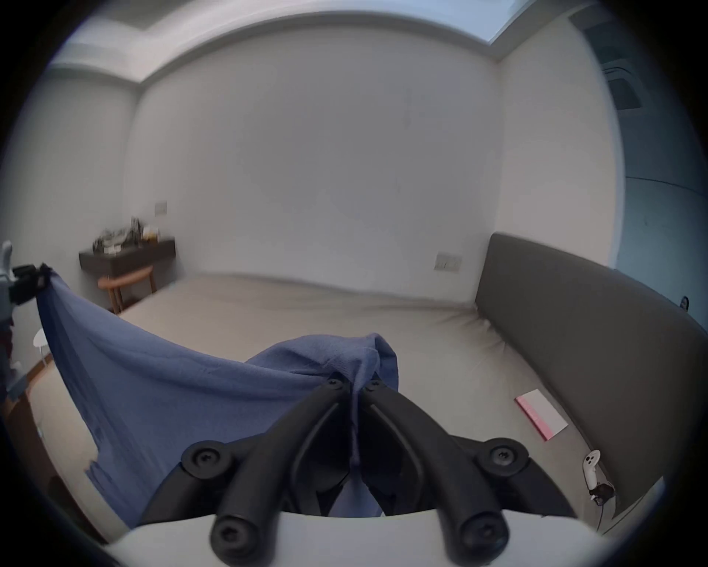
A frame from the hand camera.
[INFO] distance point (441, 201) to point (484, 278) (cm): 55.0
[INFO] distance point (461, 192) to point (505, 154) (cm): 45.2
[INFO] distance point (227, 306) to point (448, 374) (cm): 102.4
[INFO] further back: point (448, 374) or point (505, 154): point (505, 154)
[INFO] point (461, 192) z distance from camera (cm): 108.6
